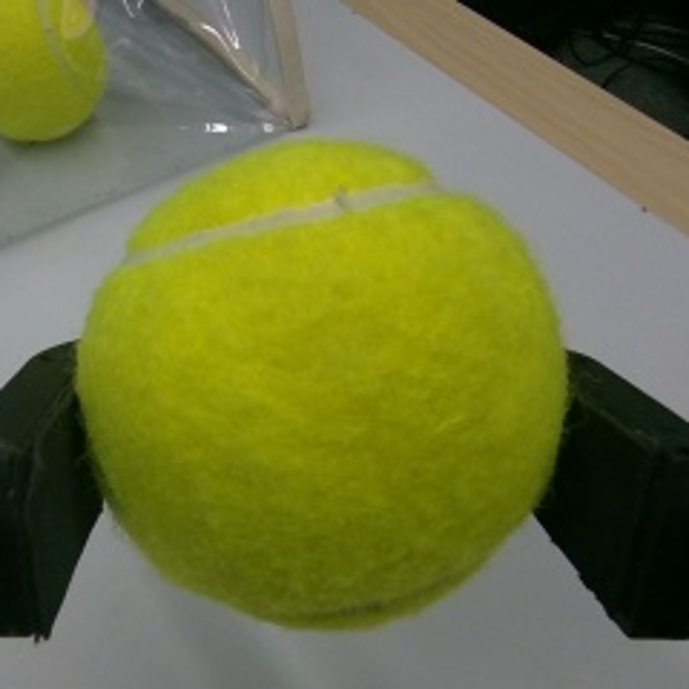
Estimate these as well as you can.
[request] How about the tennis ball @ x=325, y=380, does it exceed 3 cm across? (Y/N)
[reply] Y.
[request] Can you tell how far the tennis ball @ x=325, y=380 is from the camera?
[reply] I'd say 6.3 cm.
